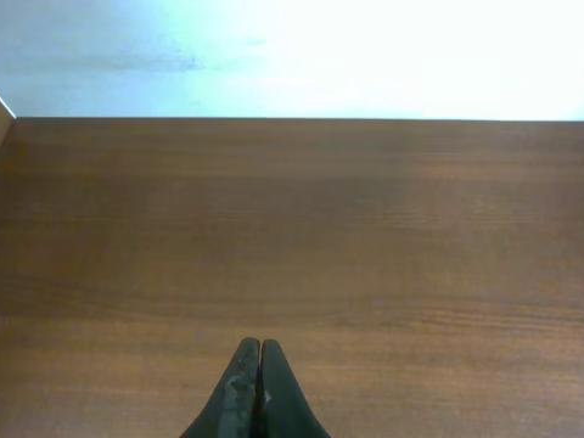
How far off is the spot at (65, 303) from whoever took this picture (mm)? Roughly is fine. 585
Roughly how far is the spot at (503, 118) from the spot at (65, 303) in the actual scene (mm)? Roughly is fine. 873
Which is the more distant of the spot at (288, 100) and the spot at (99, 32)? spot at (288, 100)
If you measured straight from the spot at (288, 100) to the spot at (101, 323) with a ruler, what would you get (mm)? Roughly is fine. 516
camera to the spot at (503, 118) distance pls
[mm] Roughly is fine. 817
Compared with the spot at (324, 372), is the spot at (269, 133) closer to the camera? no
